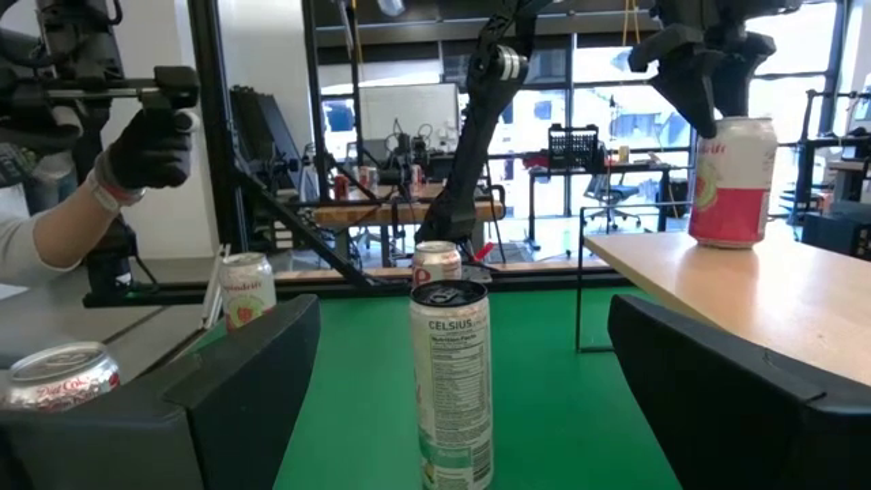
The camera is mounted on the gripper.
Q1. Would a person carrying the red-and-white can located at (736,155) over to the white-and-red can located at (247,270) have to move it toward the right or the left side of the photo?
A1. Left.

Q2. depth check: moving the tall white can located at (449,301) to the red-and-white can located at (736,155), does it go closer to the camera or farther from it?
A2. Farther.

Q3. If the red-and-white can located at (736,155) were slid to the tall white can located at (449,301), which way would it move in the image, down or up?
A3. Down.

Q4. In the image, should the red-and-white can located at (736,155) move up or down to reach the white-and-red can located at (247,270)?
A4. Down.

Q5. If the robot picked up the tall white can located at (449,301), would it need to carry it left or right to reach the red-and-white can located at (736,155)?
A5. Right.

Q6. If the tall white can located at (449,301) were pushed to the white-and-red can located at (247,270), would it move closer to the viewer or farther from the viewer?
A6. Farther.

